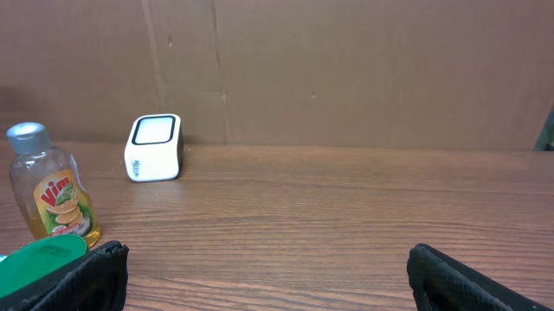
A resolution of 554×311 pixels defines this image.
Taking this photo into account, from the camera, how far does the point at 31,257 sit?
23.7 cm

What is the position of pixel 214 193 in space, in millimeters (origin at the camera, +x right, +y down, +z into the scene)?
(-100, 65, 467)

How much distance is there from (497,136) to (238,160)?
542mm

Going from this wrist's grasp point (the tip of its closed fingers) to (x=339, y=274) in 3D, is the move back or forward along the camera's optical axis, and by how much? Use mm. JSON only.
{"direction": "forward", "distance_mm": 217}

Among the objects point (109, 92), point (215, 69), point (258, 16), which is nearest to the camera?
point (258, 16)

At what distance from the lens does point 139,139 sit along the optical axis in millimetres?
506

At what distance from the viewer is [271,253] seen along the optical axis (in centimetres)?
34.2

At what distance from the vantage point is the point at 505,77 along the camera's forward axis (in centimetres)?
53.0

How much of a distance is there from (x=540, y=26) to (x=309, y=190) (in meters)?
0.496

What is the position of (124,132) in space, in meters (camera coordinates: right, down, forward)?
(-0.364, -0.053, 0.677)

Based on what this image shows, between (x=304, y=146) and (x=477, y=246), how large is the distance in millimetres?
366

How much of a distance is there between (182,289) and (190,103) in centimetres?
42.6

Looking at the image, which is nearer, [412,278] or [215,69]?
[412,278]

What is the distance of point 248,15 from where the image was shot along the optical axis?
1.750ft

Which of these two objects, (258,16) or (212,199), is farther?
(258,16)

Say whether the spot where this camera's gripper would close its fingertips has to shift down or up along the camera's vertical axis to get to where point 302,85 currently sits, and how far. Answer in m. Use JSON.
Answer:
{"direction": "up", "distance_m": 0.178}

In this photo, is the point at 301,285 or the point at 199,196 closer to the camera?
the point at 301,285

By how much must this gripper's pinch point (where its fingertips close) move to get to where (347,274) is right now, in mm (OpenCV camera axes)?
(81, 99, 216)

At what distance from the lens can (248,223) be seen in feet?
1.297

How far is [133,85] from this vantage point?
62.0 cm

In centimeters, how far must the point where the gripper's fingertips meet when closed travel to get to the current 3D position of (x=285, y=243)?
27.5

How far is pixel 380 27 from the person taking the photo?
1.696ft

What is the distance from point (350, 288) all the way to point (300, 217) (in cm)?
12.8

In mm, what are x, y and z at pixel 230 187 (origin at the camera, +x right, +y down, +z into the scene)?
(-75, 56, 483)

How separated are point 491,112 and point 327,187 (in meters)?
0.386

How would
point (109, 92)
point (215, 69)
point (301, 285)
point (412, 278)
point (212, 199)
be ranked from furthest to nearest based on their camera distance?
point (109, 92) → point (215, 69) → point (212, 199) → point (301, 285) → point (412, 278)

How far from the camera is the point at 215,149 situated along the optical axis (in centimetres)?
62.7
